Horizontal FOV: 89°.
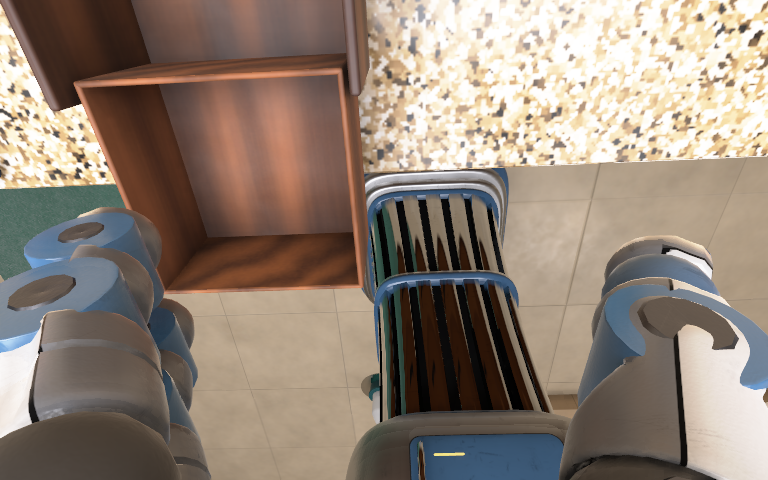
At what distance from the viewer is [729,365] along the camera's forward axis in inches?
2.49

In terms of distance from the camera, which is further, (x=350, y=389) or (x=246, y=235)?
(x=350, y=389)

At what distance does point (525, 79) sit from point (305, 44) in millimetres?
139

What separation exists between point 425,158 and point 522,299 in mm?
1374

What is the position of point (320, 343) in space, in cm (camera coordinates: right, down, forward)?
(-26.7, 43.6, 165.4)

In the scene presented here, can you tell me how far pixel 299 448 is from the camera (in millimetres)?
2040

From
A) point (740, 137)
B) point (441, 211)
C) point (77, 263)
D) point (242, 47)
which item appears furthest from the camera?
point (441, 211)

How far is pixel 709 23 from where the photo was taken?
233 mm

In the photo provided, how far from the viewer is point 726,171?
4.096ft

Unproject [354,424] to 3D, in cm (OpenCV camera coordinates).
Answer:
(-14.5, 90.7, 193.2)

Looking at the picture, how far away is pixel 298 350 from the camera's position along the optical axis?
1677 mm

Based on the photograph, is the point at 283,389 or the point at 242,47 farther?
the point at 283,389

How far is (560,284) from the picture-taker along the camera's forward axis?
58.37 inches

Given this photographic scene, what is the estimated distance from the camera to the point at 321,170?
267mm

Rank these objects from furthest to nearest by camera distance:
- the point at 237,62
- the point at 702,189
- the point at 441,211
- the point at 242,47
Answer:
the point at 702,189, the point at 441,211, the point at 242,47, the point at 237,62

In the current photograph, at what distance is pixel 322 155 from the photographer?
26.2cm

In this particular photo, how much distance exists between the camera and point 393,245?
908 millimetres

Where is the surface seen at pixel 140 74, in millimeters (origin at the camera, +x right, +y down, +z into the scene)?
(-117, -80, 189)

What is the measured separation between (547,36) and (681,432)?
0.801 feet

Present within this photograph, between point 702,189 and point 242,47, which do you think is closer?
point 242,47

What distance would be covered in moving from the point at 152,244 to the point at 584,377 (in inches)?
4.27

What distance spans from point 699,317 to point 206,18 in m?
0.269

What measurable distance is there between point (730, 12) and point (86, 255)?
33.2 centimetres
